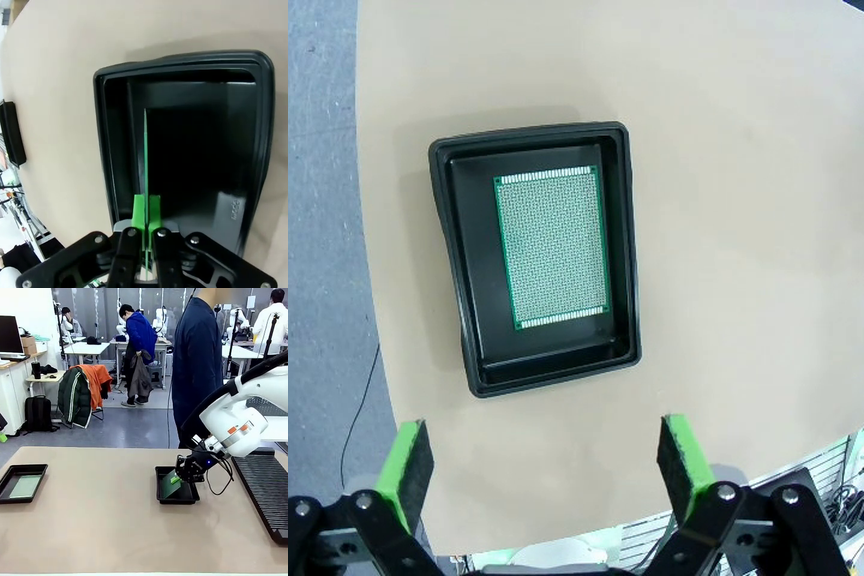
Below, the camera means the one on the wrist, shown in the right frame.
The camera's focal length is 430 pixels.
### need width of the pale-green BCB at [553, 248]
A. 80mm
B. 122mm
A

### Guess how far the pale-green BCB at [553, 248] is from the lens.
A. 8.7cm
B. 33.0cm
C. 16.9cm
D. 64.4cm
B

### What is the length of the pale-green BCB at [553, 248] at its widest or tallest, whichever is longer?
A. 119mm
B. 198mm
A

